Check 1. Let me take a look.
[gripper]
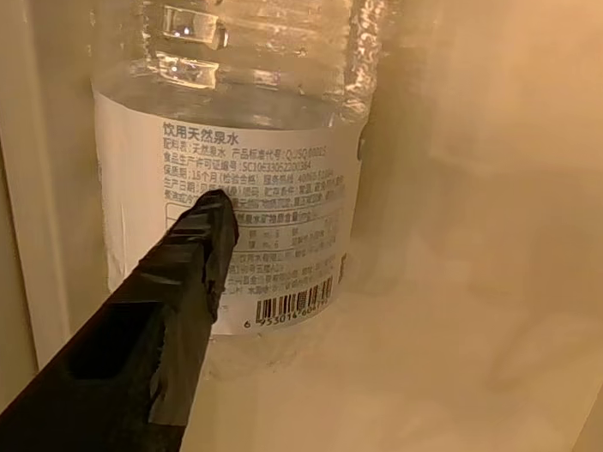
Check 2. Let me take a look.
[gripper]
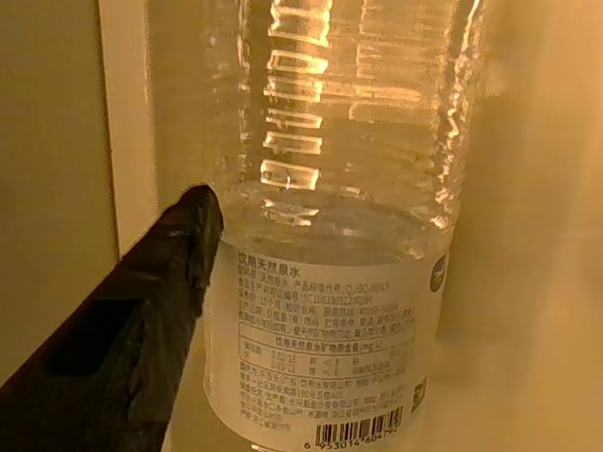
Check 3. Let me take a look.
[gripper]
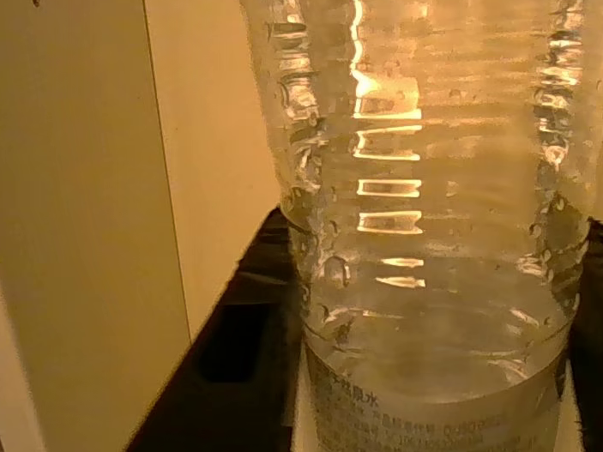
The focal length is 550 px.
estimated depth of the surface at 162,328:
175 millimetres
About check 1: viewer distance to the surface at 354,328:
230 millimetres
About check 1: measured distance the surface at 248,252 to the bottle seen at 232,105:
38 millimetres
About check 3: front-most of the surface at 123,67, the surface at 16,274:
the surface at 16,274
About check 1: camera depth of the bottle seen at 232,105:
145 millimetres
